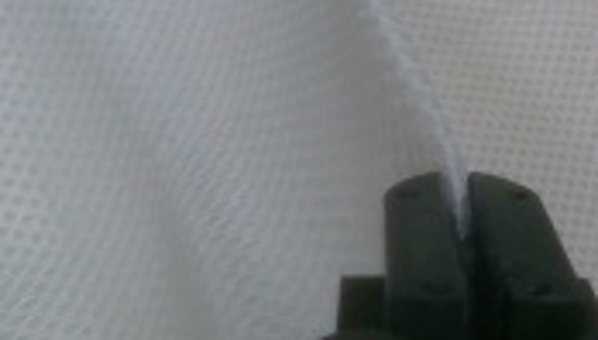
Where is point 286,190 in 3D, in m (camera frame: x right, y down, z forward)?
(-0.002, 0.005, 0.176)

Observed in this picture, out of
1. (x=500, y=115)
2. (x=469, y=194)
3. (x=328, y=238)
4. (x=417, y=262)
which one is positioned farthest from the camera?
(x=500, y=115)

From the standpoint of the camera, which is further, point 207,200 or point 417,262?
point 207,200

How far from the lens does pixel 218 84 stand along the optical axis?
0.19 meters

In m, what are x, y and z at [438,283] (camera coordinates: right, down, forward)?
(0.015, 0.012, 0.081)

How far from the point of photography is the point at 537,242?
3.49 inches

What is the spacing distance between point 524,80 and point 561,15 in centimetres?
2.8

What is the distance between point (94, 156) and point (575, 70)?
0.14m

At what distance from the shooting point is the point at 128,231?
0.608 feet

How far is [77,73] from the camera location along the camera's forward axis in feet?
0.65

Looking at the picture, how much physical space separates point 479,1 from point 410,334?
164 millimetres

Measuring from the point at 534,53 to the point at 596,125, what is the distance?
2.8 centimetres

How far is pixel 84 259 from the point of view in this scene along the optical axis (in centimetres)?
18.3

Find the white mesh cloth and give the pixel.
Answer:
(91, 118)

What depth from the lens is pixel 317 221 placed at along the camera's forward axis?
0.554 ft

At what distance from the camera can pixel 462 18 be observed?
219mm

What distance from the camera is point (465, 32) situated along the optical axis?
0.22 m

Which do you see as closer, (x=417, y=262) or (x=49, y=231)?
(x=417, y=262)
